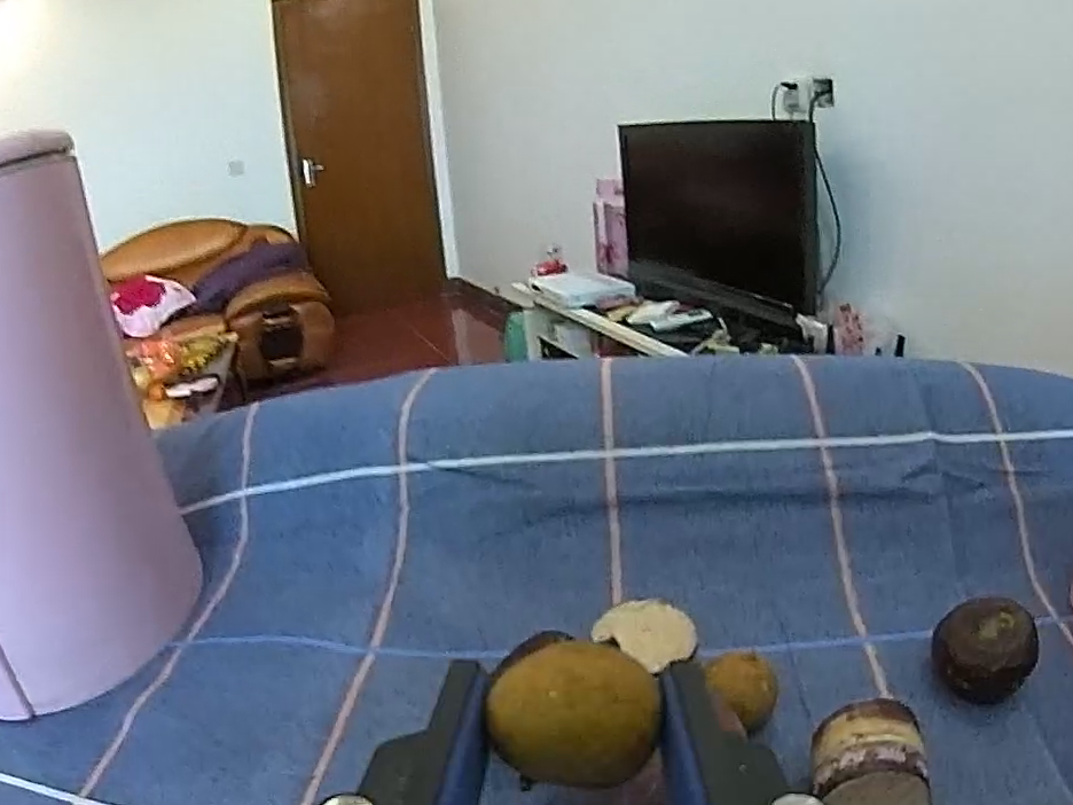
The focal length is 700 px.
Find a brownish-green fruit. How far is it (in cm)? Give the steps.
Position in the image: (577, 716)
Endpoints: (565, 786), (581, 642)
Size in the image = √((581 − 565)² + (786 − 642)²) = 145 px
Physical size ≈ 2.3 cm
Depth = focal length × physical size / size in the image = 700 × 2.3 / 145 = 11.1 cm
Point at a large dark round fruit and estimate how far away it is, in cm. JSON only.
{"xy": [984, 649], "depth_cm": 19.8}
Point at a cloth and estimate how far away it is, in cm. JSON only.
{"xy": [385, 530], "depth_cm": 29.7}
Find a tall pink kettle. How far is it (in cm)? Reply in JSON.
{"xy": [9, 281], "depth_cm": 17.4}
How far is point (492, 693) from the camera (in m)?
0.109
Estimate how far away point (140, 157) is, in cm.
305.0
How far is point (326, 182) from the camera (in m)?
3.628
